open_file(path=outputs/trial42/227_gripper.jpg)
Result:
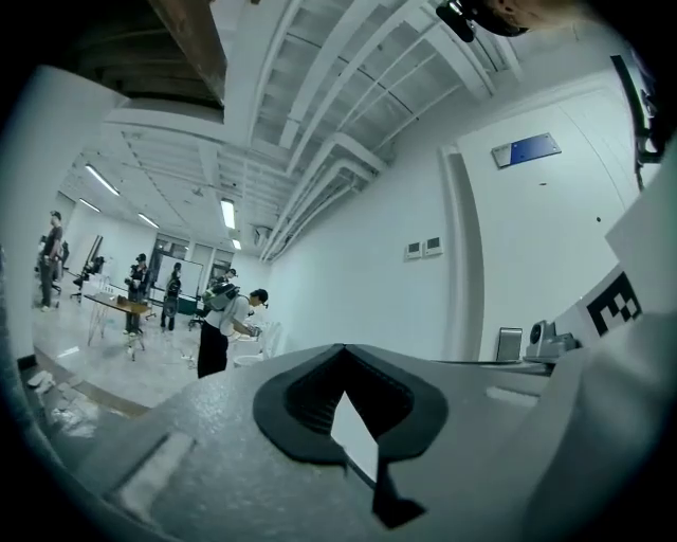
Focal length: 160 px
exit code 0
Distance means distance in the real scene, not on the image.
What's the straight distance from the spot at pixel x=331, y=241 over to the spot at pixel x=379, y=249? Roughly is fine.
28 inches
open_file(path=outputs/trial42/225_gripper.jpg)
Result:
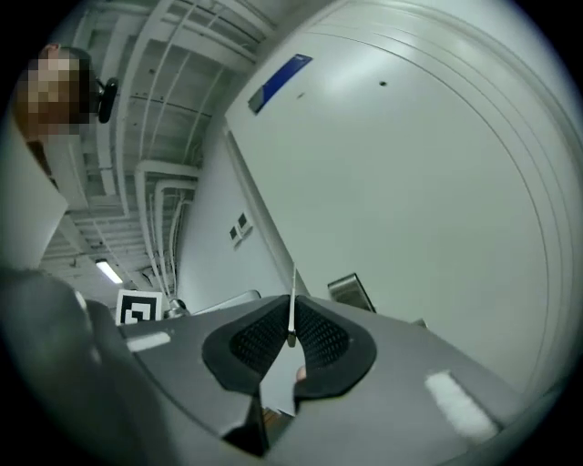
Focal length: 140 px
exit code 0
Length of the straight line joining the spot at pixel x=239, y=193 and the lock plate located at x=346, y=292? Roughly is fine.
23 inches
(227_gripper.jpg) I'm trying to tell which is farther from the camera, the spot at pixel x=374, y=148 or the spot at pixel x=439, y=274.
The spot at pixel x=374, y=148
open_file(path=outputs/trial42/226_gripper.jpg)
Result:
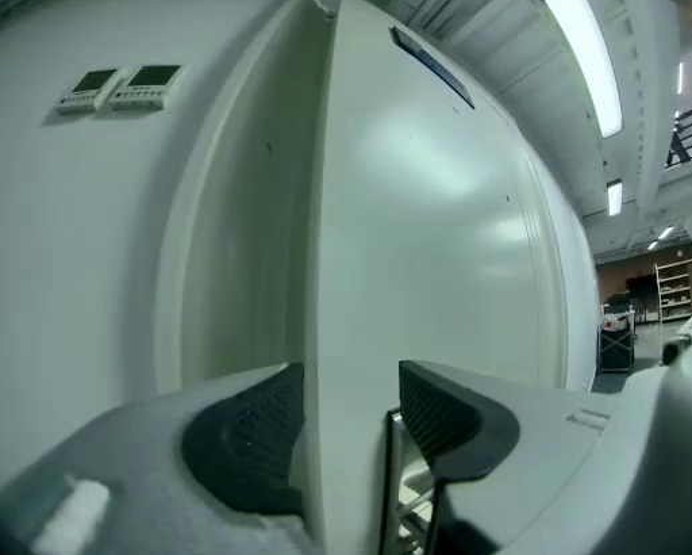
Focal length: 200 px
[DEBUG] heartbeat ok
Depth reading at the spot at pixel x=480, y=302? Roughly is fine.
9 inches
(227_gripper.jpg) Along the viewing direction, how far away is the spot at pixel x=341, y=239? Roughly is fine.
57 inches
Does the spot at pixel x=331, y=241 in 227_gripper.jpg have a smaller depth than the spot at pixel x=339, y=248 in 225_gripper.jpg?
No
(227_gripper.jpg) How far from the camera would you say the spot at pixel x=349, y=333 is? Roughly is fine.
41 inches
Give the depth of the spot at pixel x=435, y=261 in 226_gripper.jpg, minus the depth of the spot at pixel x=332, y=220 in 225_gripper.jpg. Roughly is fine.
-4 inches
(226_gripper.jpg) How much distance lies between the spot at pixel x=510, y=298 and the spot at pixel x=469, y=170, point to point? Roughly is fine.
9 inches
